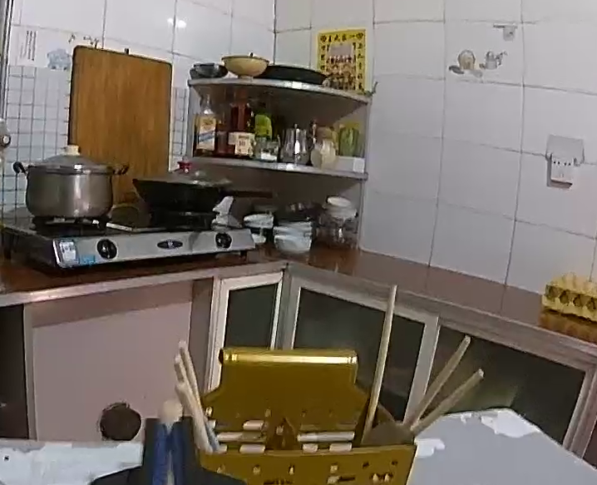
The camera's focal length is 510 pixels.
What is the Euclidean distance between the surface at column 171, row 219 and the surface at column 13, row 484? 1.25 m
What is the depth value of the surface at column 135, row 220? 1.57 m
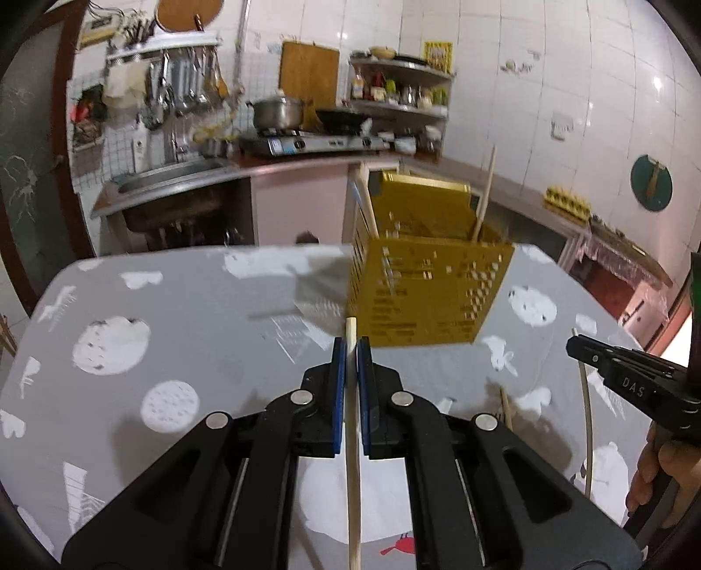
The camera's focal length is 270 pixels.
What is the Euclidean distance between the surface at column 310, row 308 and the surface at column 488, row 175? 0.26 m
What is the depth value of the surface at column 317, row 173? 1.16 m
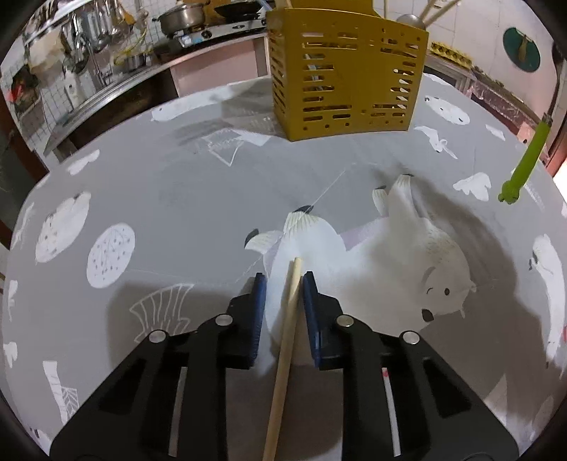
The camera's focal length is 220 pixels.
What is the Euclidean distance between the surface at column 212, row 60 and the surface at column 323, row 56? 1.01 m
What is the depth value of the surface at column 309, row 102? 0.17 m
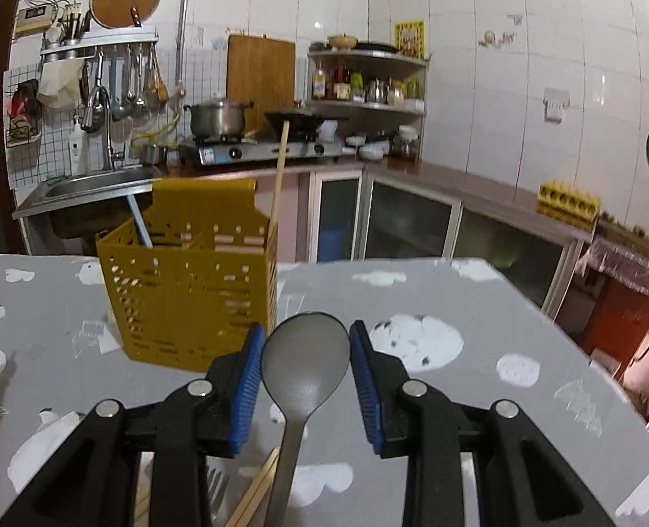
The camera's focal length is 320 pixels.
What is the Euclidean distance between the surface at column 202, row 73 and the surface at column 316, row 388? 1.70 m
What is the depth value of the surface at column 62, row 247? 0.98 m
